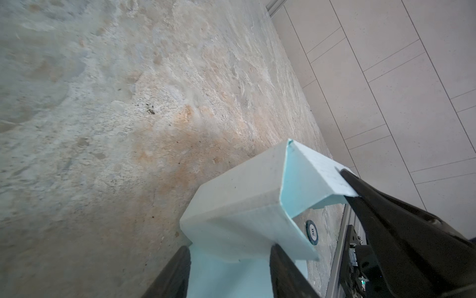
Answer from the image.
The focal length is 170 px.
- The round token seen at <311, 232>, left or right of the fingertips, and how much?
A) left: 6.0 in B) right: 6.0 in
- B)
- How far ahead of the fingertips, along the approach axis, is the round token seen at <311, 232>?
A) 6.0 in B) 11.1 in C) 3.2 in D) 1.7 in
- A)
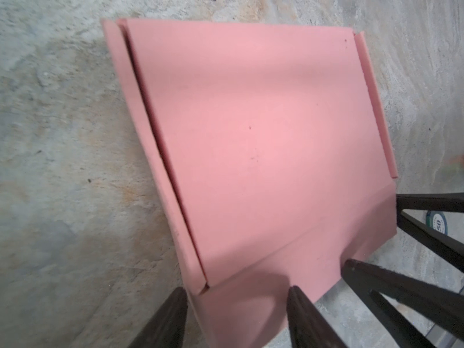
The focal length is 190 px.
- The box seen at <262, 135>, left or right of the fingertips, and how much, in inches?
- right: 0.6 in
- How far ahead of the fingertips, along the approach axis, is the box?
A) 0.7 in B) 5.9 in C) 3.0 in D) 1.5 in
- D)
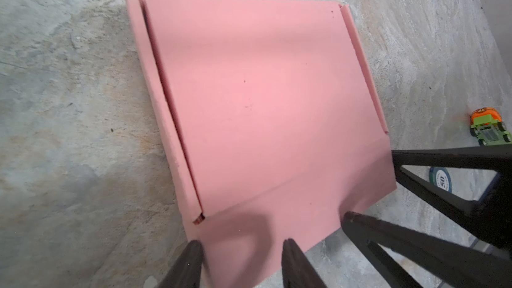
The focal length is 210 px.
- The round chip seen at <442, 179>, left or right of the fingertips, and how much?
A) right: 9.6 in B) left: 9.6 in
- A)
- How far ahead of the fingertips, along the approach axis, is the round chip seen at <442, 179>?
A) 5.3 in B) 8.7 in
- A)
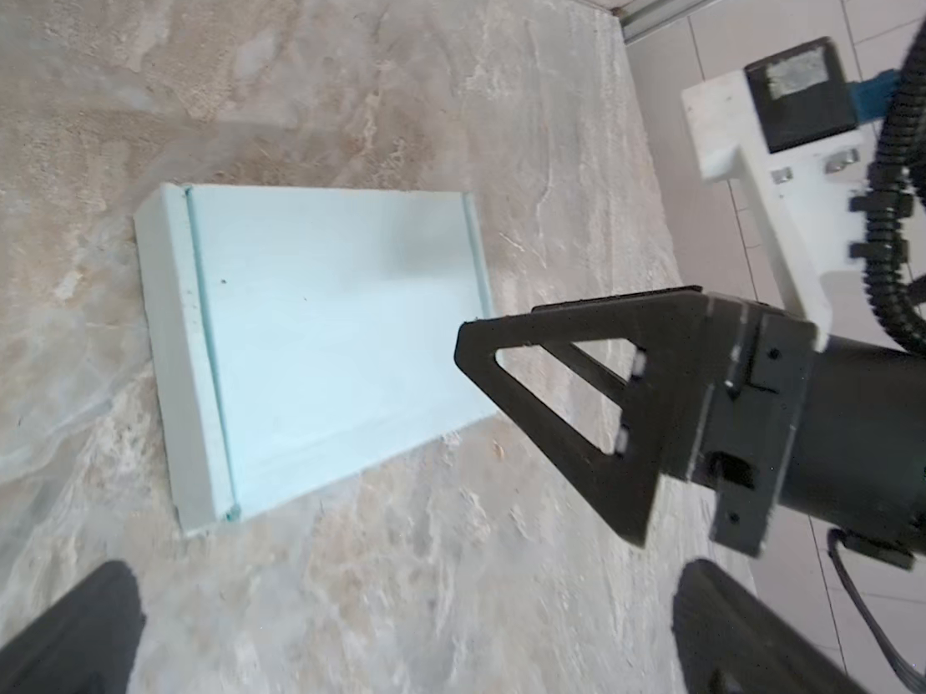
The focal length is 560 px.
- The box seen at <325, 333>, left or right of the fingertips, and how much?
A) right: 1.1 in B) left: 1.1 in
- B)
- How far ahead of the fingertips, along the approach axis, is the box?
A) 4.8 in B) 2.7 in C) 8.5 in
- A)
